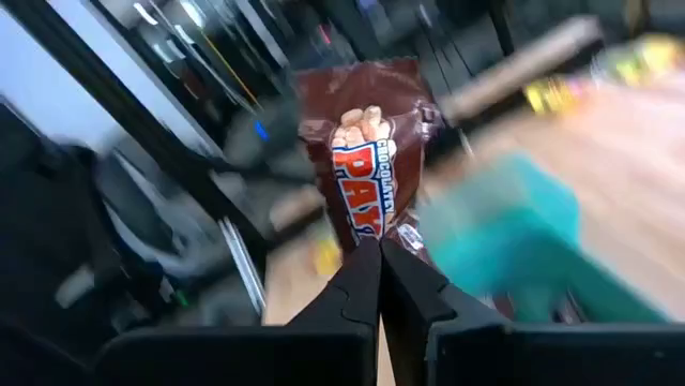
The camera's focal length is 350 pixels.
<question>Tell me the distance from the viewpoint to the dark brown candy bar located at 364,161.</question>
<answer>0.4 ft</answer>
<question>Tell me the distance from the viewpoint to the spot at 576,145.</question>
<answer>1.5 ft</answer>
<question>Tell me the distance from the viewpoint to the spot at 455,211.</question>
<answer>1.5 ft</answer>
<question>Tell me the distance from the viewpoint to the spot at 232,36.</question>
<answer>9.2 ft</answer>
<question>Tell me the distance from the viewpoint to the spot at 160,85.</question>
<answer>10.6 ft</answer>
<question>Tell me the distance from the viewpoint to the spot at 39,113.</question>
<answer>6.4 ft</answer>
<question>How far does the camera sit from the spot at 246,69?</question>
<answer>9.4 ft</answer>
